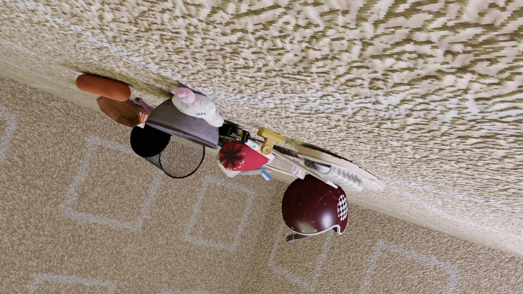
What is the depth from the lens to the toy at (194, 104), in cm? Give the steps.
Edge pixels: (172, 97), (223, 121)
Physical size parallel to the image plane ≈ 9.3 cm
Apparent size = sqrt((223 - 172)^2 + (121 - 97)^2) = 56 px
Focal length ≈ 370 px
Depth = focal length * physical size / apparent size = 370 * 9.3 / 56 = 61.4 cm
